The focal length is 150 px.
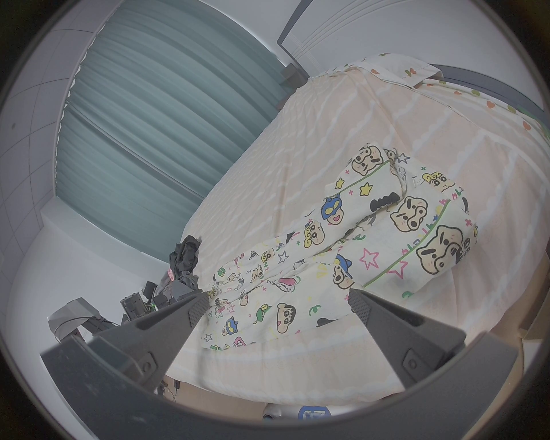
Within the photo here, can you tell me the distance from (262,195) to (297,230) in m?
0.25

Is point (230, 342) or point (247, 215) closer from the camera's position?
point (230, 342)

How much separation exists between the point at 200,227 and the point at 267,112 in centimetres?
129.7

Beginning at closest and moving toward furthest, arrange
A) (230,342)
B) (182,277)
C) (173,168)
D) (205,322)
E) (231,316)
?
(230,342)
(231,316)
(205,322)
(182,277)
(173,168)

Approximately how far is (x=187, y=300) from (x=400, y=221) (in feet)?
0.73

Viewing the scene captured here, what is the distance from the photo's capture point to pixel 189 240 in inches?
30.80

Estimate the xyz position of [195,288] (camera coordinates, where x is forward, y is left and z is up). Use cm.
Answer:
(51.9, 31.8, -27.4)

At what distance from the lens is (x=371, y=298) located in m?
0.07

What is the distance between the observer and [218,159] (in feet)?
4.95

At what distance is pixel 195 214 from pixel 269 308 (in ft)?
4.83

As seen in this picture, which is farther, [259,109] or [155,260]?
[155,260]

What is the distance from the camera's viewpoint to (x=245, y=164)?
907 mm

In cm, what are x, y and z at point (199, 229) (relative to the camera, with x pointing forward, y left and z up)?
(97.1, 52.4, -6.5)

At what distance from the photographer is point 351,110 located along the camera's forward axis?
280mm

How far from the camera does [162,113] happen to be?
41.21 inches

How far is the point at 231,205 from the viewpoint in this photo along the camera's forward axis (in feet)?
2.31

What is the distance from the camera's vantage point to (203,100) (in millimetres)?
1096

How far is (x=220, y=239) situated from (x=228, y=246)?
0.362 ft

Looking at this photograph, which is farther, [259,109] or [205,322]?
[259,109]

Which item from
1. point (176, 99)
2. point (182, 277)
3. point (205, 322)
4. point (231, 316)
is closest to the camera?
point (231, 316)

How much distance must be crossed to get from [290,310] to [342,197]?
0.20 meters

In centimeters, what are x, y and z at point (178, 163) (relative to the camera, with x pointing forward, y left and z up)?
(141.6, 106.7, 62.6)

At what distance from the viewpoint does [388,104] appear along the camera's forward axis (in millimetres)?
214
